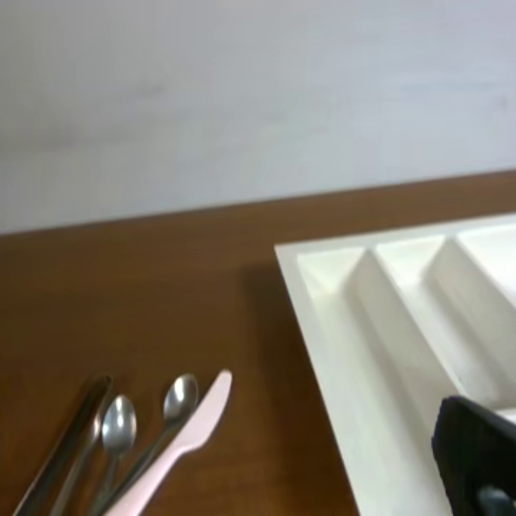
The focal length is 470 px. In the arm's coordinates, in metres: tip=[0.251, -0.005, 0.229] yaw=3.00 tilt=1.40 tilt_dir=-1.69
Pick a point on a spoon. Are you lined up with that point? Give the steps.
Spoon: at (119, 423)
Going straight down, the gripper lands: below the image
Error right in the image ≈ -0.097 m
Error up in the image ≈ 0.158 m
Image right, in the arm's axes = (cos(yaw), sin(yaw)) = (cos(3.00), sin(3.00)) = (-0.990, 0.141)
Image up, in the arm's axes = (-sin(yaw), cos(yaw)) = (-0.141, -0.990)
Move = error right × image right + error up × image up = -0.097 × (-0.990, 0.141) + 0.158 × (-0.141, -0.990) = (0.074, -0.170) m
Target = tip + move = (0.251, -0.005) + (0.074, -0.170) = (0.325, -0.175) m
Distance to move = √(0.074² + (-0.170)²) = 0.185 m
Lined up (within 0.02 m)? 0.185 ≥ 0.02, so no
